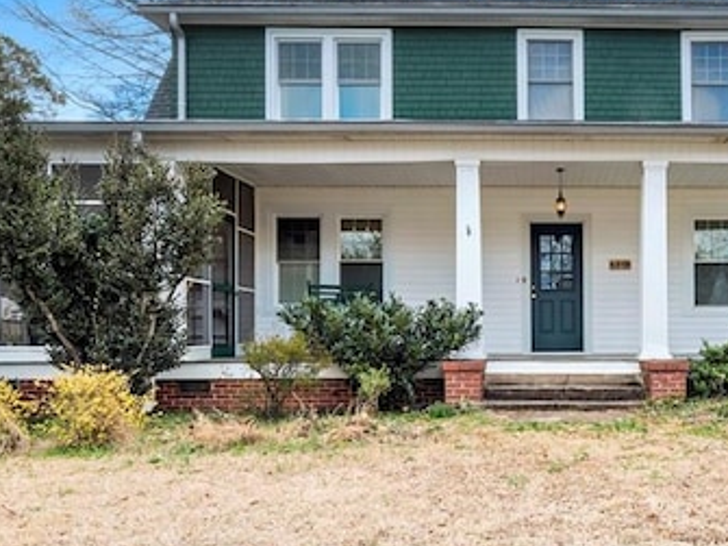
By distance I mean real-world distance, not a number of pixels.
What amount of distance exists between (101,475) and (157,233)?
2.95 metres

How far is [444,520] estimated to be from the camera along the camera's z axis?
4.22 metres

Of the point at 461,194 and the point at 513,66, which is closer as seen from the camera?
the point at 461,194

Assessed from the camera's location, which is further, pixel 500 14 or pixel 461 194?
pixel 500 14

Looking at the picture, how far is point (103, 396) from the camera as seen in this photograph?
22.5 feet

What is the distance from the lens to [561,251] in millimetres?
11610

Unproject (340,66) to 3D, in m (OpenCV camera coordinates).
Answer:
(-0.33, -3.01, 11.22)

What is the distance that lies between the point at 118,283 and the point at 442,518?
4831 mm

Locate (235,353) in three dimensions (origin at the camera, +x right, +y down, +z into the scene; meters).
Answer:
(-1.73, 1.11, 10.37)

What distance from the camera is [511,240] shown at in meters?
11.5

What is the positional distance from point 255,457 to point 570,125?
5.34 m

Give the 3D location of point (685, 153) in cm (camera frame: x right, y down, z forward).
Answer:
(392, -145, 899)

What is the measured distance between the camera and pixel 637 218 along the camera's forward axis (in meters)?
11.4

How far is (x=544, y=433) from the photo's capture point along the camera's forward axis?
22.4 feet

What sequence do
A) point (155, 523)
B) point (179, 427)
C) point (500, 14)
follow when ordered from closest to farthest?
point (155, 523) < point (179, 427) < point (500, 14)

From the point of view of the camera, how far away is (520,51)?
11044 millimetres

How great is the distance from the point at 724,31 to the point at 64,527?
10.7 metres

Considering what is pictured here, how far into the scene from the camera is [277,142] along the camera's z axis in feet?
30.4

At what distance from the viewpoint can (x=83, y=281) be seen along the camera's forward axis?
7.95 m

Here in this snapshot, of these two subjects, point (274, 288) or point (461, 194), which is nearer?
point (461, 194)

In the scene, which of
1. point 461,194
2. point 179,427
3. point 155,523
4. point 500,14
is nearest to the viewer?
point 155,523

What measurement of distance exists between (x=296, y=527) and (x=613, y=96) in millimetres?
8803

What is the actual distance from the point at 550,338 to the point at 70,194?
7079 mm
